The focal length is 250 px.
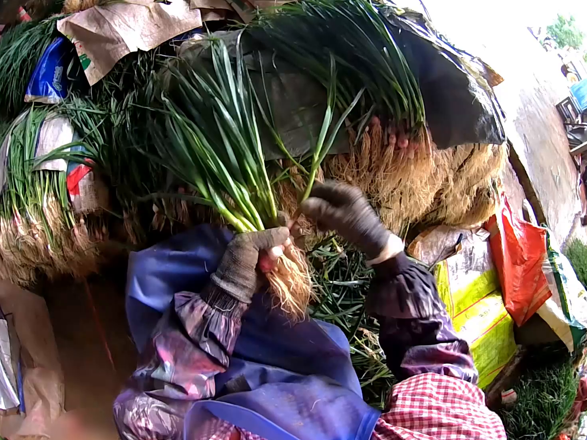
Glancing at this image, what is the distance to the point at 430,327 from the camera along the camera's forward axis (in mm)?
269

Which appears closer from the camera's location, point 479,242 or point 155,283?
point 155,283

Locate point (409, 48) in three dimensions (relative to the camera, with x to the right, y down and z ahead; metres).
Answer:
(0.234, -0.350, 0.364)

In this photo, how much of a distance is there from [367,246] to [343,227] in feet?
0.13

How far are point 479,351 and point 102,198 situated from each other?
150.0cm

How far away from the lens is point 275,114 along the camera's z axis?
41.1 cm

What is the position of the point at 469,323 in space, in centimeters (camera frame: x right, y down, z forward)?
(79.8, 45.9, 82.2)

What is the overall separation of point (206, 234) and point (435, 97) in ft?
1.59

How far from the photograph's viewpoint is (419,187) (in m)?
0.47

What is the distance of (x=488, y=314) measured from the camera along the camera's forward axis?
32.32 inches

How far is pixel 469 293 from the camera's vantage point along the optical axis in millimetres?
877

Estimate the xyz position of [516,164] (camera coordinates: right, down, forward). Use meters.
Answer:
(1.631, -0.424, 1.204)

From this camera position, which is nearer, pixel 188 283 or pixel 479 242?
pixel 188 283

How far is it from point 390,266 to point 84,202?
701 mm

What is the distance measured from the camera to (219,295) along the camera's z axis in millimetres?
283

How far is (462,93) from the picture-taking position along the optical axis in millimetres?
348

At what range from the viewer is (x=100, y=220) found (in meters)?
0.53

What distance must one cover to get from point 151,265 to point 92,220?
1.353 feet

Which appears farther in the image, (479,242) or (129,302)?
(479,242)

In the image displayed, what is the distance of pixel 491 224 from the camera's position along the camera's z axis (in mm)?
955

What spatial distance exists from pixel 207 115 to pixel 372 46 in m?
0.33
